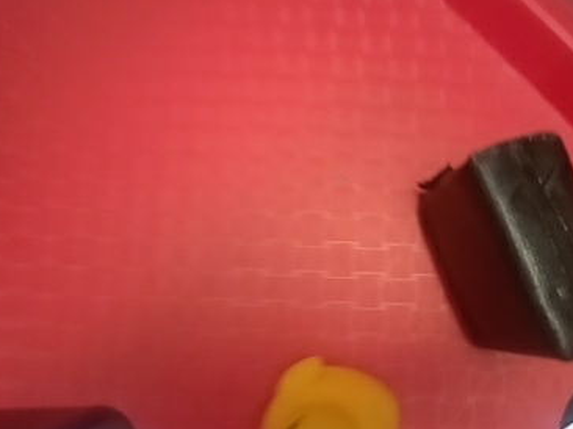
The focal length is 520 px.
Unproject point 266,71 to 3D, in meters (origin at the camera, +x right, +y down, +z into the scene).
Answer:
(-0.006, -0.043, 0.158)

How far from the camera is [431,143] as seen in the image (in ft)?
0.49

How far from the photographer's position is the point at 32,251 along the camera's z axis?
14.9 cm

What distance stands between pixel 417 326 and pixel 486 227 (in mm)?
43

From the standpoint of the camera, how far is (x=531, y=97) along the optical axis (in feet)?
0.50

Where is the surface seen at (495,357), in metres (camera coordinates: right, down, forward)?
(0.058, 0.039, 0.136)

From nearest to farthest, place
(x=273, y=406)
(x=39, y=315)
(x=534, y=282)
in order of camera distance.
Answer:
(x=534, y=282) < (x=273, y=406) < (x=39, y=315)

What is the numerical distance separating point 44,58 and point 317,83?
8.3cm

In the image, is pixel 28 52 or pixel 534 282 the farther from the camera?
pixel 28 52

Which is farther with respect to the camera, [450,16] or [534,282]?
[450,16]

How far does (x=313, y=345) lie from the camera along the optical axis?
139mm

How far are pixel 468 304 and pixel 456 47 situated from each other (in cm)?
7.9

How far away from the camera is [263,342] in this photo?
0.14m

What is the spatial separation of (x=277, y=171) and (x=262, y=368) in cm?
5.6

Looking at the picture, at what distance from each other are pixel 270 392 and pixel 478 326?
5.8 cm

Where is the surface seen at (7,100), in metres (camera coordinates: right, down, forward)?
(-0.084, -0.034, 0.159)

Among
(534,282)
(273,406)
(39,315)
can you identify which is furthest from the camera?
(39,315)

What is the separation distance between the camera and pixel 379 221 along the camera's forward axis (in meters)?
0.15

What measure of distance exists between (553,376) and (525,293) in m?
0.05

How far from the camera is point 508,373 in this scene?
0.442 ft

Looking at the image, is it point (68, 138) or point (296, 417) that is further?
point (68, 138)

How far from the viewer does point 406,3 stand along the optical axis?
160 millimetres

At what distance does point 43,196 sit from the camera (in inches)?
6.01
